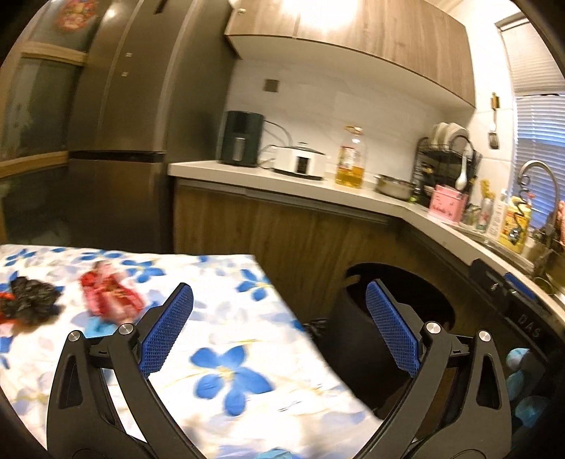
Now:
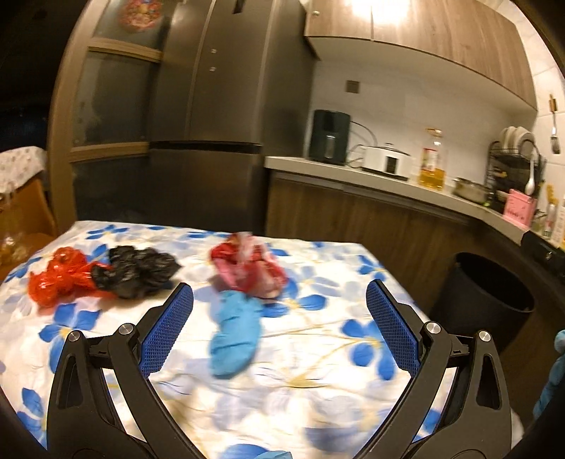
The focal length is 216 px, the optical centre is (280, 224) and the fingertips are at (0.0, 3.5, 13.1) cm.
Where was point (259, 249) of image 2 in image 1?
[113, 278]
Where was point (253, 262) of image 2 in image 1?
[103, 291]
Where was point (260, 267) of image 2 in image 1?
[108, 297]
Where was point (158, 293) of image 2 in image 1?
[49, 319]
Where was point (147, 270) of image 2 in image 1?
[34, 300]
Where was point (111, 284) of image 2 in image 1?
[14, 313]
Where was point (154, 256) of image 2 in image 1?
[37, 287]
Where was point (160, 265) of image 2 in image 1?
[41, 296]
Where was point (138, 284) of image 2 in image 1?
[31, 312]
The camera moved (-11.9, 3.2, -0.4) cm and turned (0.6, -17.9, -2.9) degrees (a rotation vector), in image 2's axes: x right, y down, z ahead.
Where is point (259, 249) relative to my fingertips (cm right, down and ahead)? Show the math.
Same point in image 1: (113, 278)
Lens distortion: too large to triangulate
Estimated depth ≈ 26.7 cm
Right of the camera = (x - centre x) · depth / focal length = (259 - 280) · 26.7 / 216 = -2.6 cm
Down from the camera = (y - centre y) · depth / focal length = (249 - 224) · 26.7 / 216 = 3.1 cm
From the fingertips = (right, down, depth) - fingertips = (-2.6, 3.1, 26.7) - (0.0, 3.5, 13.1) = (-2.6, -0.4, 13.6) cm
Between the fingers? no
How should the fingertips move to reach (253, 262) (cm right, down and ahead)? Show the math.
Same point in image 1: (103, 291)
Lens distortion: too large to triangulate
Estimated depth ≈ 24.9 cm
Right of the camera = (x - centre x) · depth / focal length = (253 - 280) · 24.9 / 216 = -3.1 cm
Down from the camera = (y - centre y) · depth / focal length = (262 - 224) · 24.9 / 216 = 4.4 cm
From the fingertips = (right, down, depth) - fingertips = (-3.1, 4.4, 24.9) - (0.0, 3.5, 13.1) = (-3.1, 0.9, 11.8) cm
Between the fingers? no
